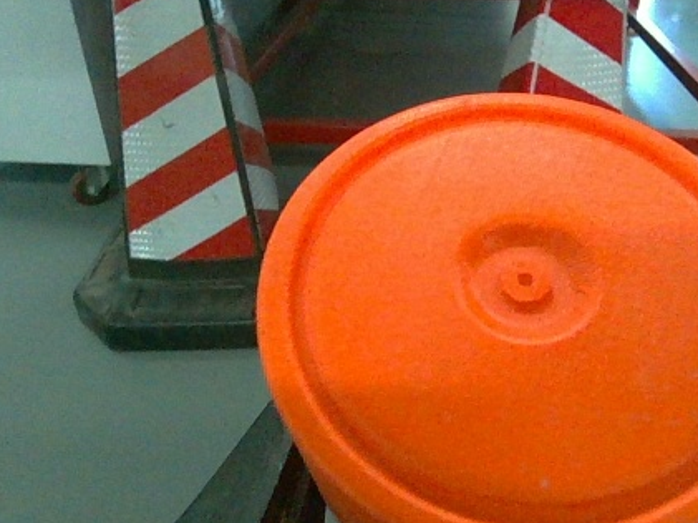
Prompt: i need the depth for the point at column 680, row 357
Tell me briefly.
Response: It's roughly 5.9 cm from the lens.

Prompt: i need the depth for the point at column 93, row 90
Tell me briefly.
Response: It's roughly 123.7 cm from the lens.

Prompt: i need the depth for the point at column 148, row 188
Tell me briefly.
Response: It's roughly 94.7 cm from the lens.

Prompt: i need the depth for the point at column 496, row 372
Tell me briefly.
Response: It's roughly 6.2 cm from the lens.

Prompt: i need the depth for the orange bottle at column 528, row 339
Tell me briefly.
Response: It's roughly 6.2 cm from the lens.

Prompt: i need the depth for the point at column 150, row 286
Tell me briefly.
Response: It's roughly 102.1 cm from the lens.

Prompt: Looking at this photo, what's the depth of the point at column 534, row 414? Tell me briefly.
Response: Approximately 6.1 cm.

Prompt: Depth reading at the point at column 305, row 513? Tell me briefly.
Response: I'd estimate 8.0 cm.

